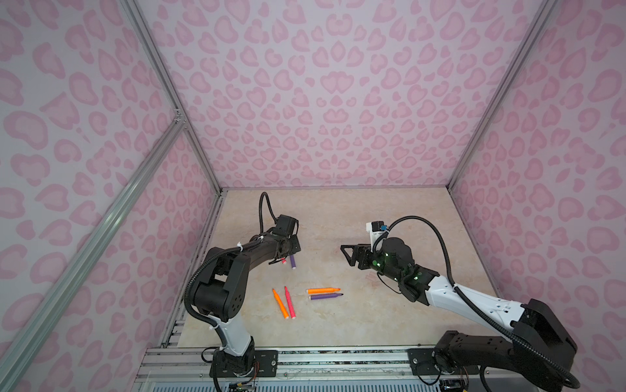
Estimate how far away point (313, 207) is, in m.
1.15
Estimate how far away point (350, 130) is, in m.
1.03
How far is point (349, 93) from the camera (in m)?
0.92
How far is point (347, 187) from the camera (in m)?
1.24
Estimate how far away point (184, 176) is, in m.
1.00
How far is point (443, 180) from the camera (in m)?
1.25
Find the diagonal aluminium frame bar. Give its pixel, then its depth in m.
(147, 165), 0.752 m
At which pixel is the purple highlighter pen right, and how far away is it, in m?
(313, 297), 0.878 m
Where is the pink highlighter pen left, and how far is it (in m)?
(288, 298), 0.874 m
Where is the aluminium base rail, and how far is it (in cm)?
(379, 364), 75.7 cm
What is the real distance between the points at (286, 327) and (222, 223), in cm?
55.0
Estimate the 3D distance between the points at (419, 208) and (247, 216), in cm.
80.8
